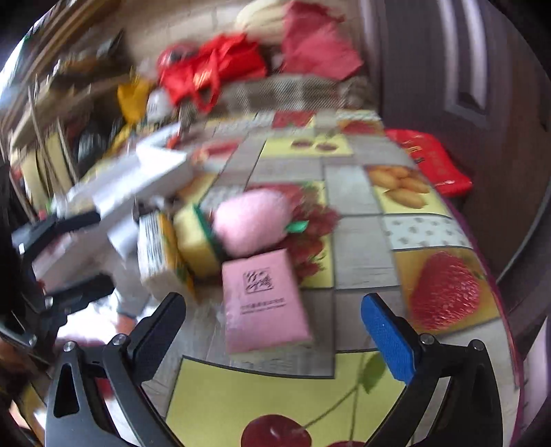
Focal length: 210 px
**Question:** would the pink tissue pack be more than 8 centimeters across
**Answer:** No.

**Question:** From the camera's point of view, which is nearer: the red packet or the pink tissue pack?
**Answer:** pink tissue pack

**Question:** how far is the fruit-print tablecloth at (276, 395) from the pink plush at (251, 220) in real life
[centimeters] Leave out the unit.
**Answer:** 12.8

